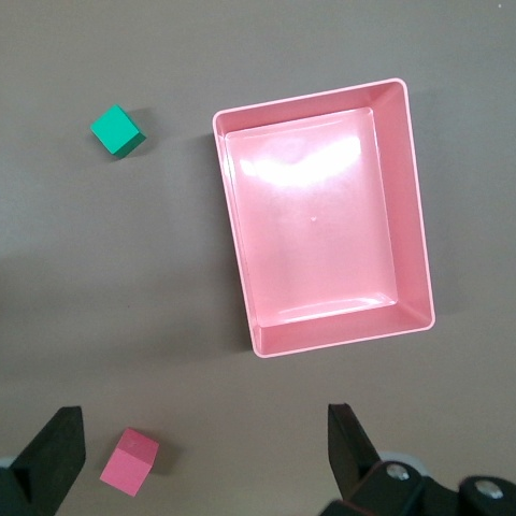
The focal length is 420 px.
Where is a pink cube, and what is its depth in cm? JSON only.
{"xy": [131, 461], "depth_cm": 61.8}
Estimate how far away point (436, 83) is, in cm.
59.0
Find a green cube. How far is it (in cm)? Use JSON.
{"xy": [115, 129], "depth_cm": 56.5}
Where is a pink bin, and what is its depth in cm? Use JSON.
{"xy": [320, 171], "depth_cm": 61.1}
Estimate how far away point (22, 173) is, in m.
0.621
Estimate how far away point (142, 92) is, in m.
0.601
